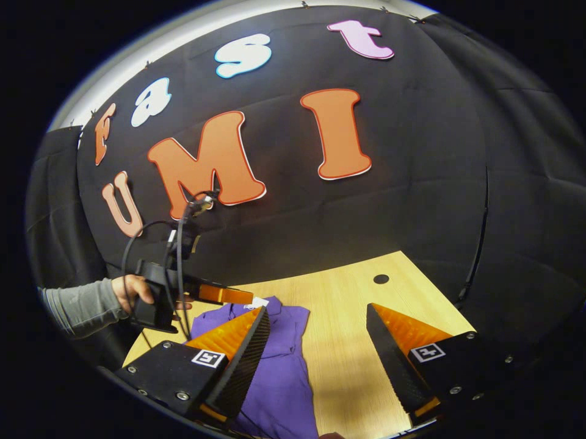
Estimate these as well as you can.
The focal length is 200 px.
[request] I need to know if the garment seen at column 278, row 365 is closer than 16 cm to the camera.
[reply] no
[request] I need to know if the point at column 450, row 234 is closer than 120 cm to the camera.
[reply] yes
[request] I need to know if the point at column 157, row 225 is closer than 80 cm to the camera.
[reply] yes
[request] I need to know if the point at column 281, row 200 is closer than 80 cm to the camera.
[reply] yes
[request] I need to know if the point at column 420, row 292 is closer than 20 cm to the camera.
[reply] no
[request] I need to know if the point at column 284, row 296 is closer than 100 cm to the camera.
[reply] yes
